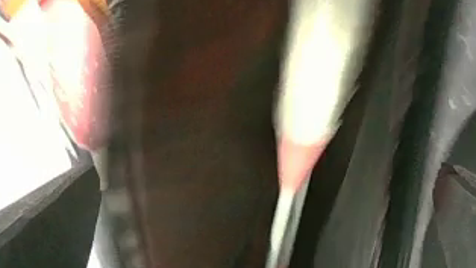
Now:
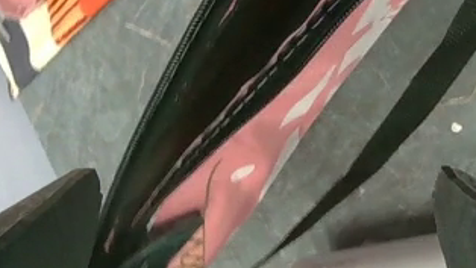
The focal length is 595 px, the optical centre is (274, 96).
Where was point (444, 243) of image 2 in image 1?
on the gripper
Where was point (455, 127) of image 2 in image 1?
out of view
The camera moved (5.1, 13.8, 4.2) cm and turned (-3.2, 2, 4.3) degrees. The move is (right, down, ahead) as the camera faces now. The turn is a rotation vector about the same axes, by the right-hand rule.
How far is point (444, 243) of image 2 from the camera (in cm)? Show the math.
In image 1: it moves with the camera, so can't triangulate
Depth by eye: about 13.8 cm
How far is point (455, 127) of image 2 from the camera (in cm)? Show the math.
In image 1: out of view, so can't triangulate
Depth by eye: about 35.7 cm
